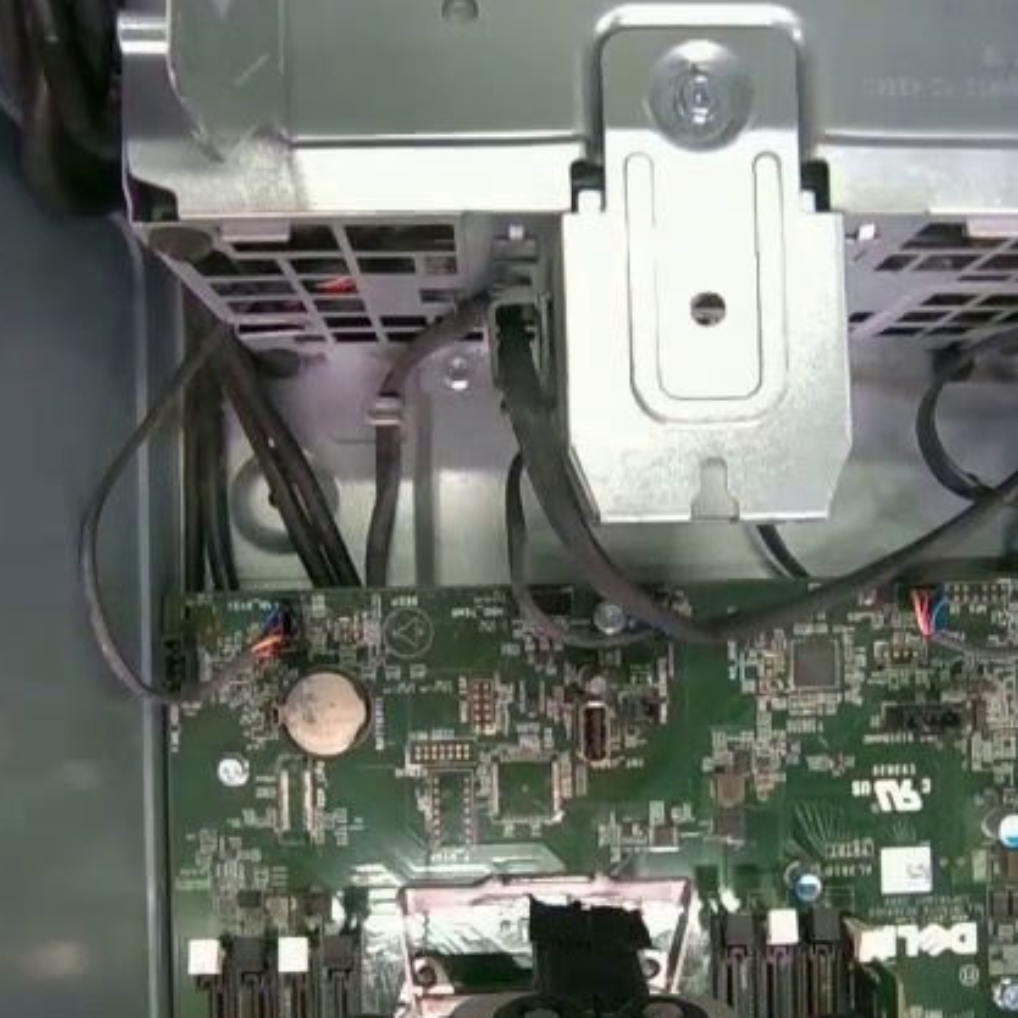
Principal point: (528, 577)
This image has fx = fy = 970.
(1) Find the coin battery in the camera frame (x right, y up, z forward) and report its coordinates in mm.
Solution: (-50, -32, 237)
(2) The camera defines the axes x right, y up, z forward. What's the position of the folded metal bracket relative to it in mm?
Solution: (30, 52, 165)
